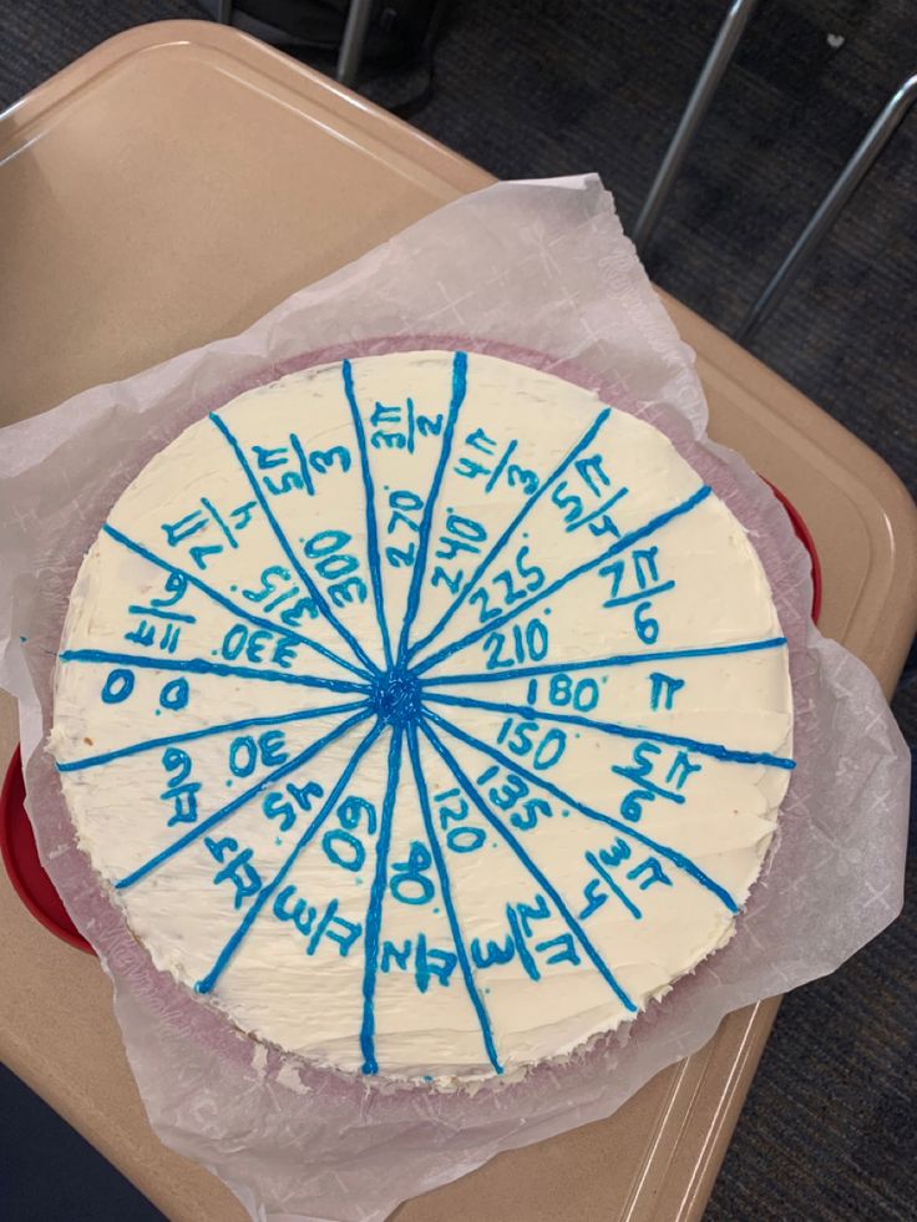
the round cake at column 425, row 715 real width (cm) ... 28.5
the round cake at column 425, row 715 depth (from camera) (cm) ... 65.5
